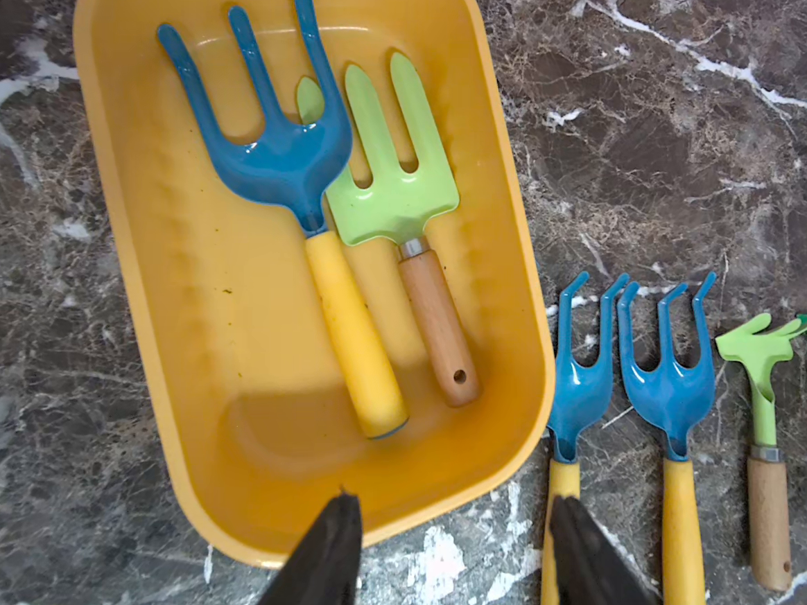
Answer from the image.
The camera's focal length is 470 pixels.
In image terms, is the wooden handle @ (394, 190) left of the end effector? Yes
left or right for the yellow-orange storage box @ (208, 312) left
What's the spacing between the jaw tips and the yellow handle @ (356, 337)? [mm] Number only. 150
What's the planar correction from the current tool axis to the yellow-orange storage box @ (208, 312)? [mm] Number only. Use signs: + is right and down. [-121, 37]
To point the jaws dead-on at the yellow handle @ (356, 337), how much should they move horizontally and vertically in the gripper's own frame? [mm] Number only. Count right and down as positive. [-51, 52]
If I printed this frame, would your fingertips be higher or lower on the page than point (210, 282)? Lower
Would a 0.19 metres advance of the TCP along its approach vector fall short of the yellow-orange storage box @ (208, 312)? No
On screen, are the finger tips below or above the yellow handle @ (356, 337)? Below
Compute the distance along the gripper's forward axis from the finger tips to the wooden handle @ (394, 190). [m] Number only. 0.182
